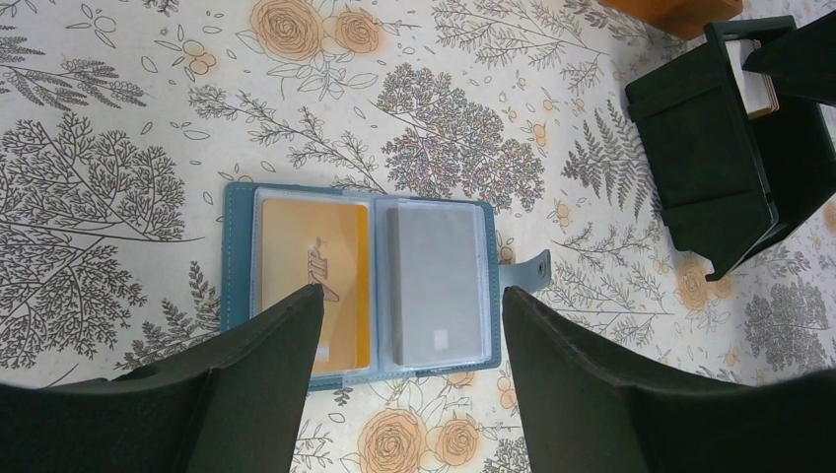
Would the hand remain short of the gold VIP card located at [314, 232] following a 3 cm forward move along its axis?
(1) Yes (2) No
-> (1) Yes
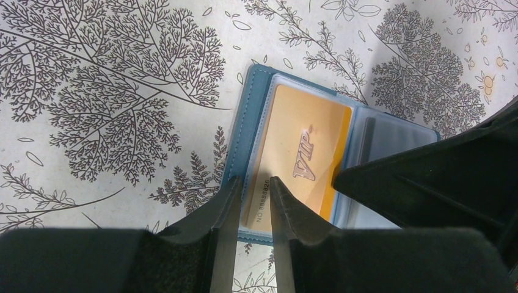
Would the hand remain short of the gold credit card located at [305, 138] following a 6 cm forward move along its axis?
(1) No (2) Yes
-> (1) No
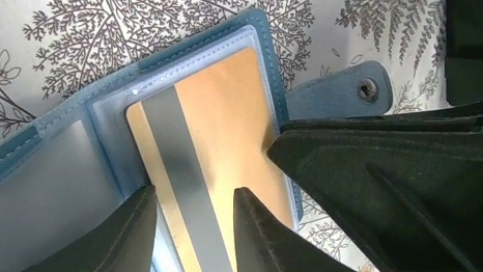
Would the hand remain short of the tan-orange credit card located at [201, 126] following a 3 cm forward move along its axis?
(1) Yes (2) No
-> (2) No
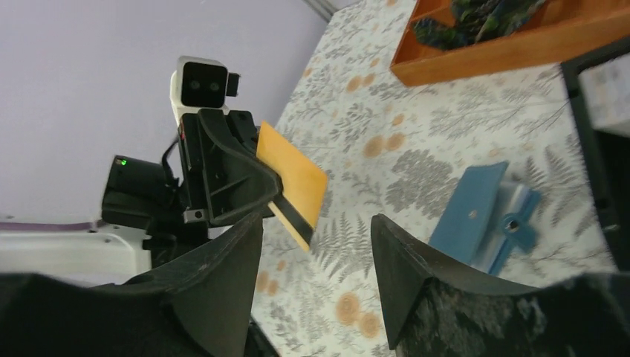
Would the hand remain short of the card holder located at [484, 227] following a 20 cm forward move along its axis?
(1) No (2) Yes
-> (1) No
